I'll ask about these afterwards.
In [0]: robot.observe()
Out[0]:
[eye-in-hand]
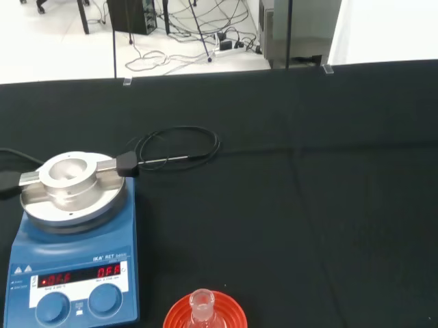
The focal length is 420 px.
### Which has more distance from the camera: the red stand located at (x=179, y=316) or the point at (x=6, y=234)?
The point at (x=6, y=234).

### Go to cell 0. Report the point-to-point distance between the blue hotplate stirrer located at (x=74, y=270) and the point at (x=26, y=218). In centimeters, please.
11.3 cm.

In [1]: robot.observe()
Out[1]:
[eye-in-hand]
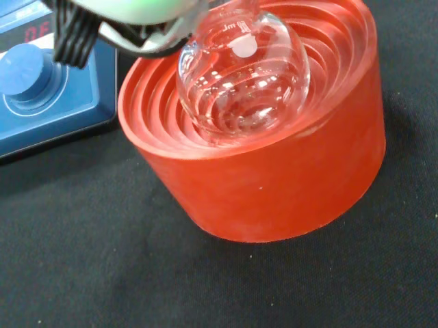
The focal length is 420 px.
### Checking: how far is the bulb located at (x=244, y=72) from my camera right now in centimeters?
14.8 cm.

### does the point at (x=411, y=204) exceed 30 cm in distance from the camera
No.

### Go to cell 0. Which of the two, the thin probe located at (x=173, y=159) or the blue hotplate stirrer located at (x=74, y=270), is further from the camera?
The thin probe.

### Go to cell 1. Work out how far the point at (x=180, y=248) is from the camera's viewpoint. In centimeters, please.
16.7 cm.

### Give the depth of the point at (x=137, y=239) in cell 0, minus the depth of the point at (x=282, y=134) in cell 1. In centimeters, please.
51.5 cm.

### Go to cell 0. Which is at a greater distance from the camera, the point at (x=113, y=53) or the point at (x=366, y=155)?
The point at (x=113, y=53).

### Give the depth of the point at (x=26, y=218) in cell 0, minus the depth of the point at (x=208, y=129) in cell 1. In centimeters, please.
42.7 cm.

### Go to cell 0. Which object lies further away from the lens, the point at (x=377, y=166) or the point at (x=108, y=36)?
The point at (x=108, y=36).

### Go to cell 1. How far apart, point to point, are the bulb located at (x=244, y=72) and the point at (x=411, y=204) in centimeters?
7.4 cm.

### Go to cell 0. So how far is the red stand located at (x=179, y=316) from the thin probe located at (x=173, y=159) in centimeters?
35.0 cm.

